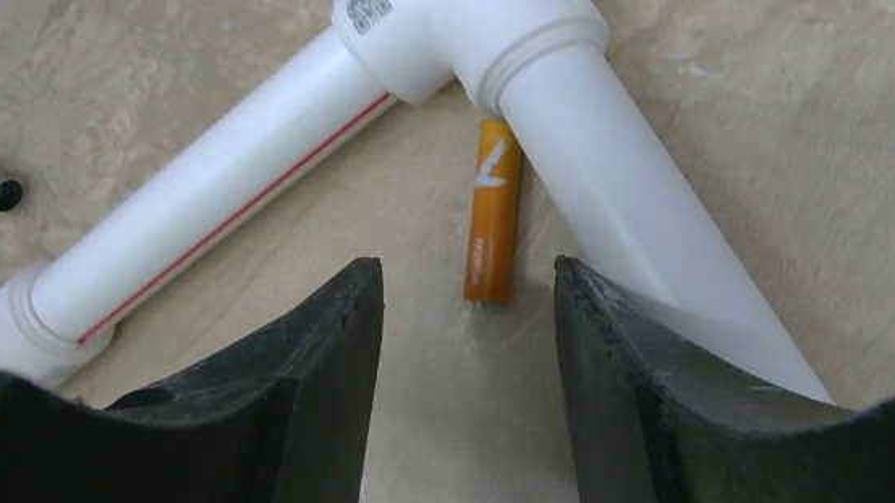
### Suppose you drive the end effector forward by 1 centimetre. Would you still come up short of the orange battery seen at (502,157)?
yes

